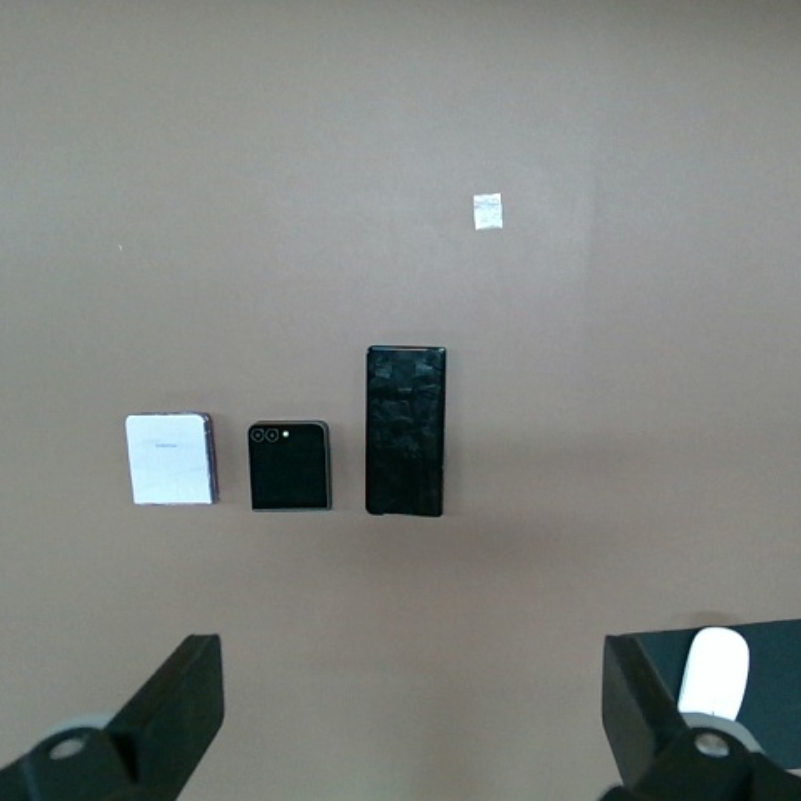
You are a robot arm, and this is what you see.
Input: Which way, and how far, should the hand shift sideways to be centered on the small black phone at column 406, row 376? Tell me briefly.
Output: 0.034 m to the left.
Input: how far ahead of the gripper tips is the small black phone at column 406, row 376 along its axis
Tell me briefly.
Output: Roughly 0.429 m.
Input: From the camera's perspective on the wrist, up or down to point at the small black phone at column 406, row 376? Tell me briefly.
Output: Go up.
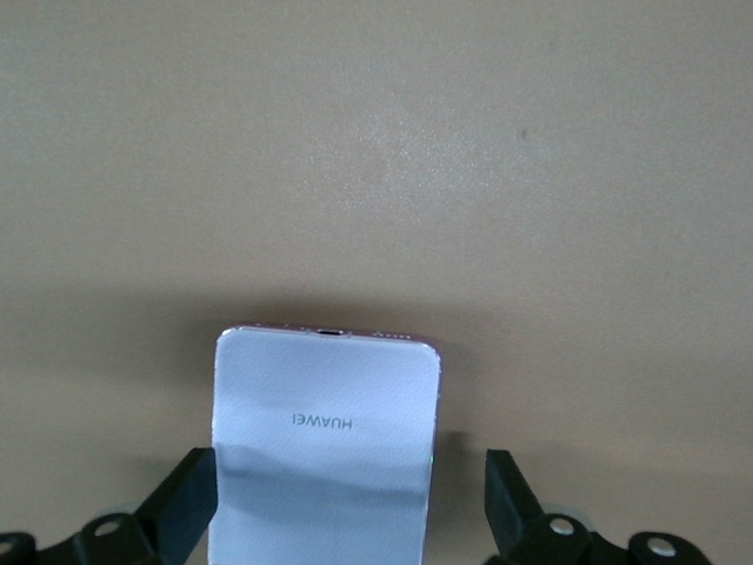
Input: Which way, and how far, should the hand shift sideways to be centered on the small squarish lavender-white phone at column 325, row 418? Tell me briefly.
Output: 0.008 m to the left.
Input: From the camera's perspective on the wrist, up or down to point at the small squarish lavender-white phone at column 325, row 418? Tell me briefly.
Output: Go up.
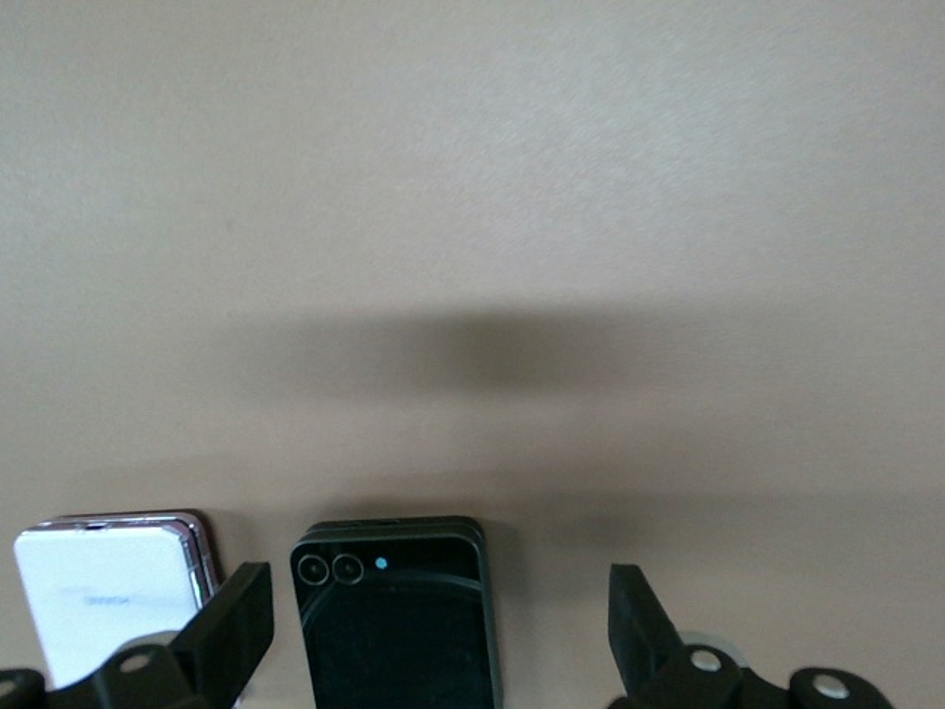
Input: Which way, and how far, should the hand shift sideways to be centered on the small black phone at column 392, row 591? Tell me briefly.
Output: 0.021 m to the left.
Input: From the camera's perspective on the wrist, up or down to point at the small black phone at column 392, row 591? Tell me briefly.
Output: Go down.
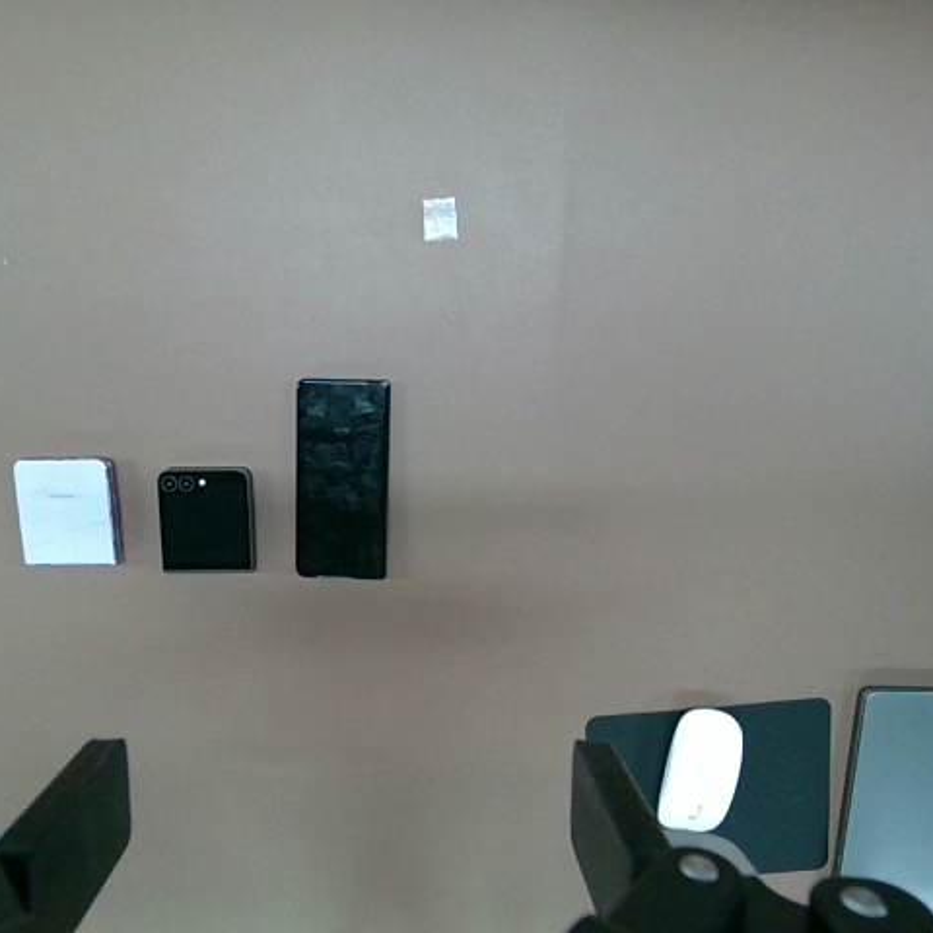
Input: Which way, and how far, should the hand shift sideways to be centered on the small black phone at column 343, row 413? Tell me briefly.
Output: 0.033 m to the left.
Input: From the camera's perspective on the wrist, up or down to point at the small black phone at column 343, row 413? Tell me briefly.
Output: Go up.
